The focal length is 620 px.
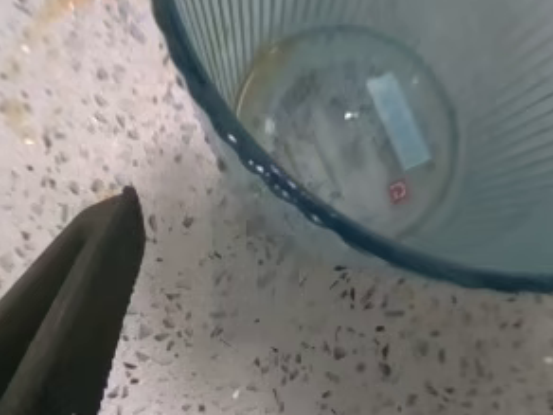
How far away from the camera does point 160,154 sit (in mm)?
170

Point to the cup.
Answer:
(504, 72)

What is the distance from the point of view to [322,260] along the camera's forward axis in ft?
0.555

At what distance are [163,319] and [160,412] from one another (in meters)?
0.024

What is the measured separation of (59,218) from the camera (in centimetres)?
16.5

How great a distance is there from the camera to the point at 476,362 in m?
0.168

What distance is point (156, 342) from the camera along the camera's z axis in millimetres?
163

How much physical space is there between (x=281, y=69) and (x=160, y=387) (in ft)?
0.301

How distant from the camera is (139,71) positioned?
0.566 ft

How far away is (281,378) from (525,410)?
0.071 m

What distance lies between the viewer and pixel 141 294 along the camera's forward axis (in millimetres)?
164

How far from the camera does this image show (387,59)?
173 mm

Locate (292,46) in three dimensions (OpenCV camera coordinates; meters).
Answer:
(0.005, -0.044, 0.171)

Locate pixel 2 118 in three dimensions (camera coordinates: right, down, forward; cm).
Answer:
(-7.2, -2.3, 16.8)
